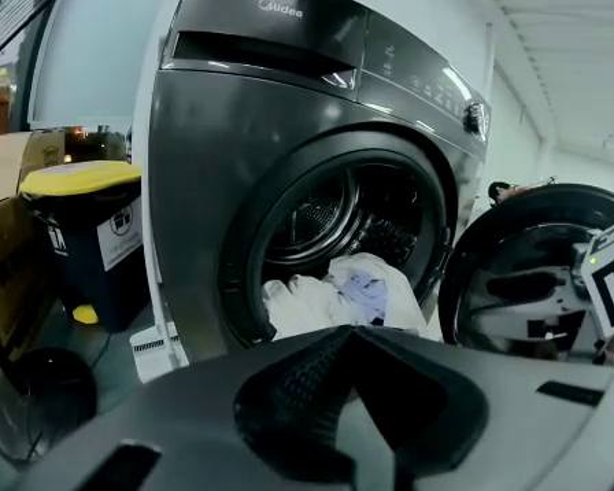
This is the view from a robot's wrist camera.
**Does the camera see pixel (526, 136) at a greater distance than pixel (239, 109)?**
Yes

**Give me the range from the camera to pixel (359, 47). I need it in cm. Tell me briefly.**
Looking through the camera, pixel (359, 47) is about 16.5 centimeters away.

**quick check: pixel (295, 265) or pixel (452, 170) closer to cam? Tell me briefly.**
The nearer to the camera, of pixel (295, 265) and pixel (452, 170), is pixel (452, 170).

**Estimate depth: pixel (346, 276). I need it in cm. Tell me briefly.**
Pixel (346, 276) has a depth from the camera of 44.4 centimeters.

